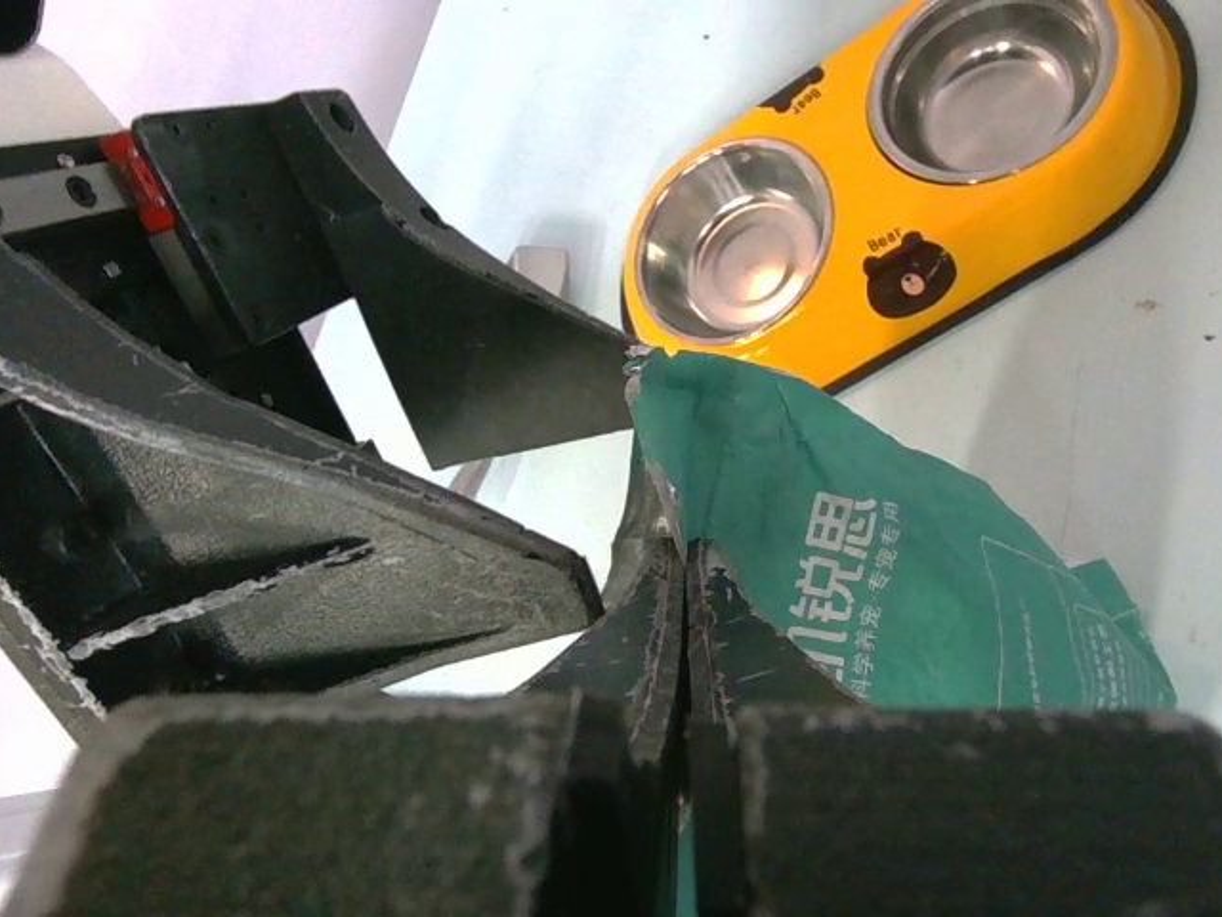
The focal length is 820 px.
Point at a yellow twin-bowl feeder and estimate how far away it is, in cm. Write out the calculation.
Pixel: (949, 157)
Edges: (835, 56), (983, 306)
Size in pixels = √((983 − 835)² + (306 − 56)²) = 291 px
Actual size ≈ 18.4 cm
Depth = focal length × actual size ÷ size in pixels = 820 × 18.4 ÷ 291 = 51.8 cm
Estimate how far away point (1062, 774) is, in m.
0.033
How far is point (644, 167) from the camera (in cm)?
62.8
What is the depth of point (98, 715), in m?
0.125
